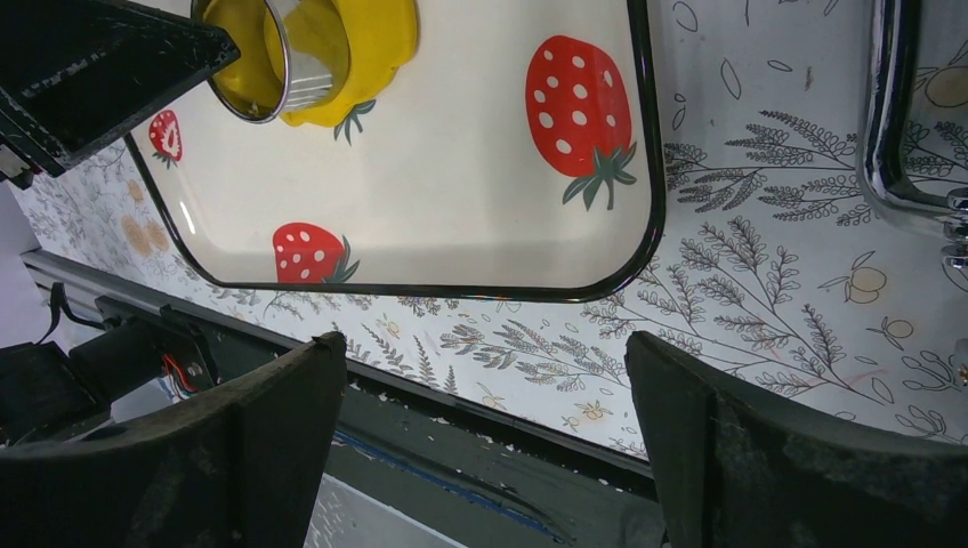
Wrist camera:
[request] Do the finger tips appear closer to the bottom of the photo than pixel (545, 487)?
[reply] no
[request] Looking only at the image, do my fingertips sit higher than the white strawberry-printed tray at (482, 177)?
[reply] no
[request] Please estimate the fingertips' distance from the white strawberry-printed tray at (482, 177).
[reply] roughly 95 millimeters
